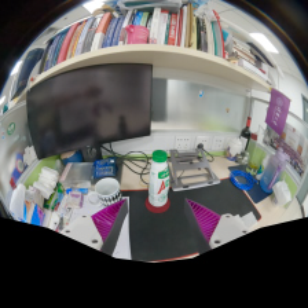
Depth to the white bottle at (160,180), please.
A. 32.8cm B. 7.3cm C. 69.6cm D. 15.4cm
A

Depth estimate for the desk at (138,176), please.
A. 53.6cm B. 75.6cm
A

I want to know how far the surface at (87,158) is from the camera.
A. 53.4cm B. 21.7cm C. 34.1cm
A

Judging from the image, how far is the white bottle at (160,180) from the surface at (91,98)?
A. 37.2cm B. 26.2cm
A

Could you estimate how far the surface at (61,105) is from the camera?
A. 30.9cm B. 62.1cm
A

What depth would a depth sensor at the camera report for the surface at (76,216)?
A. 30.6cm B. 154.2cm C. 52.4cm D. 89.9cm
A

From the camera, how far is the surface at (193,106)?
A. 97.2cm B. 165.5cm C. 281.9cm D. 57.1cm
D

